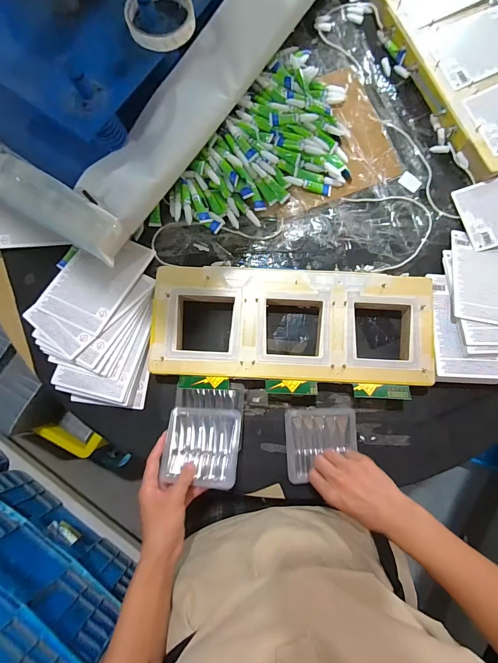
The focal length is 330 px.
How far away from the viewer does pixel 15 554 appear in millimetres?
509

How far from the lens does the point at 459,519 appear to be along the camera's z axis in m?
1.11

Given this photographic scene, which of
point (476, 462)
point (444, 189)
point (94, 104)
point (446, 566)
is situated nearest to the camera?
point (446, 566)

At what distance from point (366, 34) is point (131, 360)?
0.72 m

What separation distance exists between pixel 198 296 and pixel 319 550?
38.0 cm

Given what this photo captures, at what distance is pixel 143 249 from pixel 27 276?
0.652 feet

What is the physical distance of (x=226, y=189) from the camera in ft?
1.85

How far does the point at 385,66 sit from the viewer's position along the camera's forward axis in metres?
0.61

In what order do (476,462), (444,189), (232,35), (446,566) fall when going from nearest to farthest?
(446,566) → (232,35) → (444,189) → (476,462)

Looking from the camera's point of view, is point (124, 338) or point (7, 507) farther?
point (7, 507)

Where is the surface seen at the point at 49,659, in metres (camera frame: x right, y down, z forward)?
(-0.248, 0.410, 0.411)

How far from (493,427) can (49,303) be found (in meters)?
0.72

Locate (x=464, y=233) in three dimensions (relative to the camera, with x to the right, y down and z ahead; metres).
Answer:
(0.364, -0.164, 0.551)

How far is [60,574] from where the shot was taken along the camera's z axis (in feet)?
1.73

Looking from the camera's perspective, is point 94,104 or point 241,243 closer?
point 94,104

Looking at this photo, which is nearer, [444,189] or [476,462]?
[444,189]

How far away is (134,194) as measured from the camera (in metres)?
0.51

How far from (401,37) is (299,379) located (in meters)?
0.63

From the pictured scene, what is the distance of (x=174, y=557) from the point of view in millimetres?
397

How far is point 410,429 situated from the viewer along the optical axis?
499mm

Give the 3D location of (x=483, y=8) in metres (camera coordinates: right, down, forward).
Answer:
(0.415, -0.571, 0.591)

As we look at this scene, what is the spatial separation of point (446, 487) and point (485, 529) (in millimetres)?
185

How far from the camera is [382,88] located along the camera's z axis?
611mm
